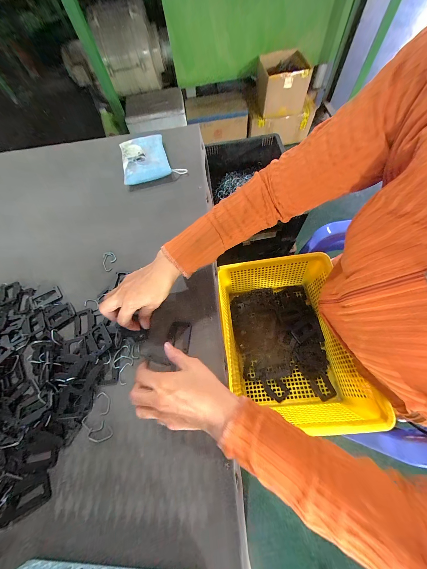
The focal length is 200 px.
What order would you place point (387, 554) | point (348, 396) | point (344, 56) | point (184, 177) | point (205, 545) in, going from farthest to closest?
point (344, 56) → point (184, 177) → point (348, 396) → point (205, 545) → point (387, 554)

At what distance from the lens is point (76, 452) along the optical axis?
0.280m

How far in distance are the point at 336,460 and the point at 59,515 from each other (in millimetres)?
351

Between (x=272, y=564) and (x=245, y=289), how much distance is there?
1.059 m

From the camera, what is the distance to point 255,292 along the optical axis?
1.605 ft

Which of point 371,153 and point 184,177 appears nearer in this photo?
point 371,153

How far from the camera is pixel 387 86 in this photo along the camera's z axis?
16.1 centimetres

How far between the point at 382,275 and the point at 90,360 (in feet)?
1.323

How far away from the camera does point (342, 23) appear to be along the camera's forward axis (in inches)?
57.88

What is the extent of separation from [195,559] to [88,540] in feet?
0.441

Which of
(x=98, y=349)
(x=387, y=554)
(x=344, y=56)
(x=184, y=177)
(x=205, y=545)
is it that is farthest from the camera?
(x=344, y=56)

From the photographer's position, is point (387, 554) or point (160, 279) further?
point (160, 279)

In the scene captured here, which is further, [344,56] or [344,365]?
[344,56]

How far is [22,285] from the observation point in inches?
15.95

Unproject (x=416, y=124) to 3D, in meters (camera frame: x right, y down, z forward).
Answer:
(0.150, -0.119, 0.146)

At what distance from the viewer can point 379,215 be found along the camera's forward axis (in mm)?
188

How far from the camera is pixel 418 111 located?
0.143 meters

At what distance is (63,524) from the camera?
0.822ft

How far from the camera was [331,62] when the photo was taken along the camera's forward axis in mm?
1609

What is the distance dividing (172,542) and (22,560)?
18.7 cm

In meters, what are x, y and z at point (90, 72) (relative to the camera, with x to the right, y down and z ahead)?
(-0.701, -1.209, 1.122)

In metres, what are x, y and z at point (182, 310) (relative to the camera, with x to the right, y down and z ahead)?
(-0.056, 0.046, 0.354)

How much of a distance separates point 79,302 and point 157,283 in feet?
0.628
